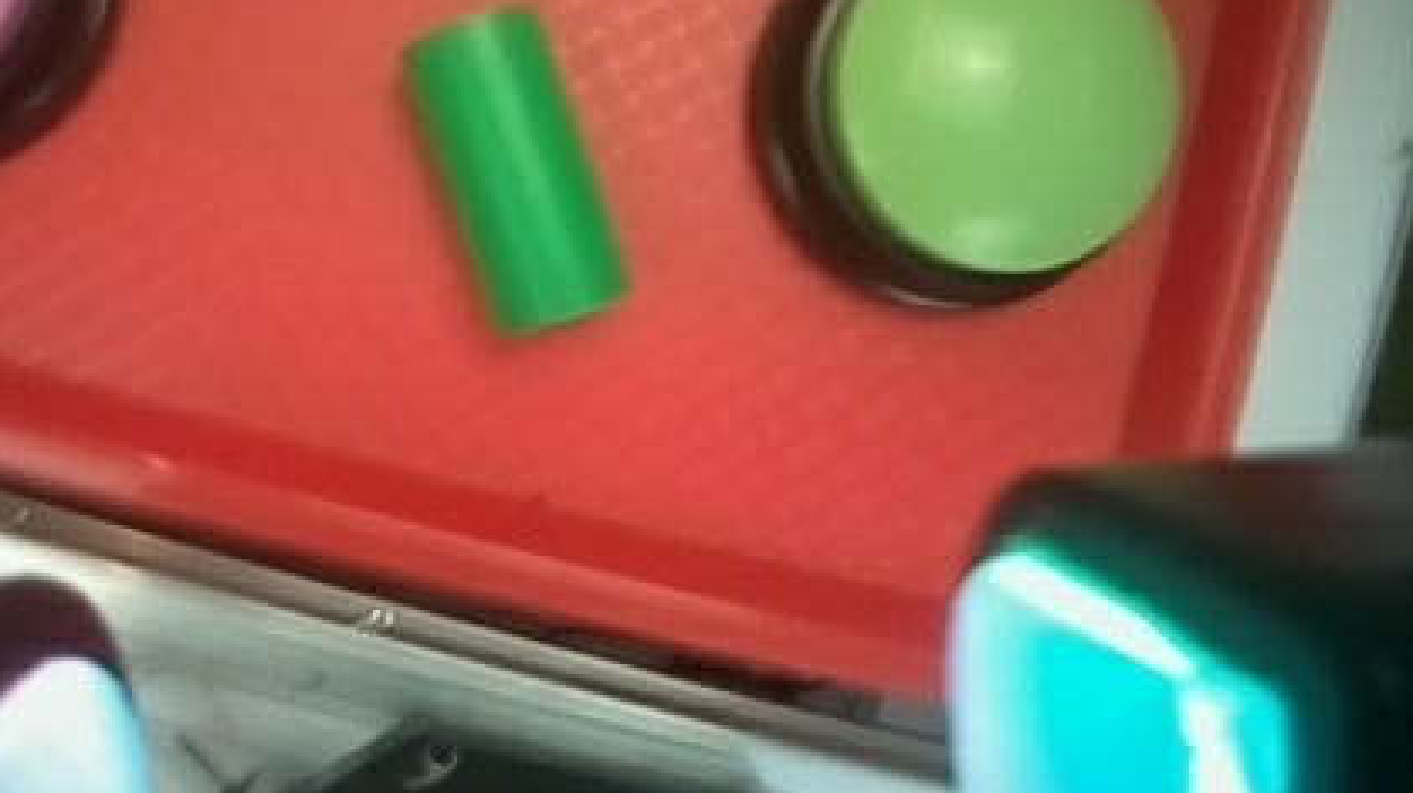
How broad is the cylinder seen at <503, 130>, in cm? 2.8
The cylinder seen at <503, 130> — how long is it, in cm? 5.9
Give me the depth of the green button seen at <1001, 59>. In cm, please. 21.0
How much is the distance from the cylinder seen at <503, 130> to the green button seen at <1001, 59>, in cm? 9.5
